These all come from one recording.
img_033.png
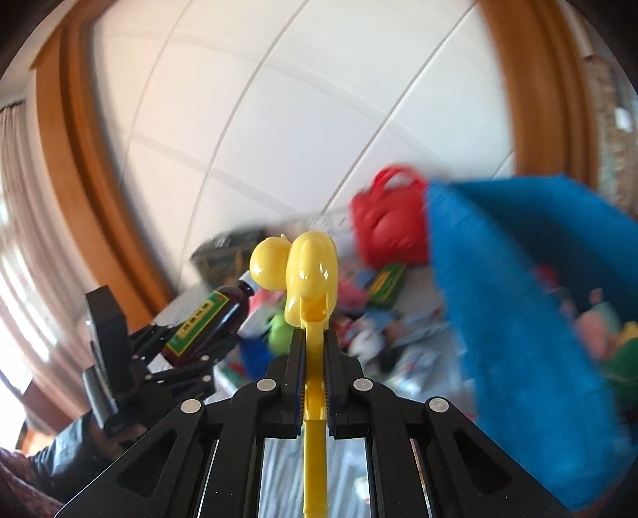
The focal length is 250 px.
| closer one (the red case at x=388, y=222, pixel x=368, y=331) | pixel x=368, y=331 |
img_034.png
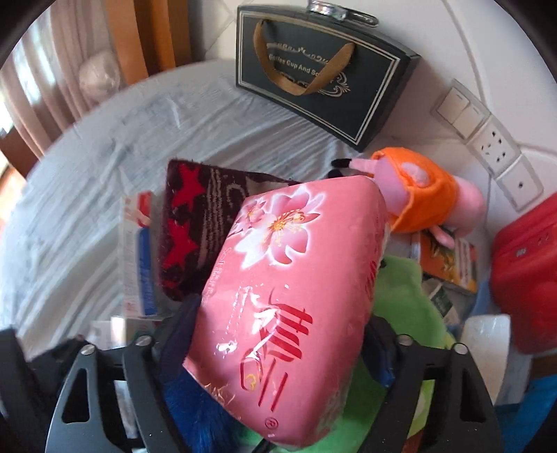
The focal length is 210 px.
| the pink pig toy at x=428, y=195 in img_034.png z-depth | 16.7 cm |
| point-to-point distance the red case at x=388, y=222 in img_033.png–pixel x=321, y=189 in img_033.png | 25.1 cm |
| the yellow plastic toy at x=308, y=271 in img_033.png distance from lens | 12.6 cm |
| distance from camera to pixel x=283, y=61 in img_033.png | 52.5 cm |
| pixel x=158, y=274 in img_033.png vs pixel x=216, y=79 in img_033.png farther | pixel x=158, y=274 in img_033.png |
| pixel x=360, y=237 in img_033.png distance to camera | 69.6 cm |
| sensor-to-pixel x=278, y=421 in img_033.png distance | 6.5 cm |
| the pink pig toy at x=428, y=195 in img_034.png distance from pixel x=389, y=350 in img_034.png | 16.8 cm |
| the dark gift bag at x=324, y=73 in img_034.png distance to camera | 21.3 cm |
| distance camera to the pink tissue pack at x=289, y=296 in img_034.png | 8.5 cm |
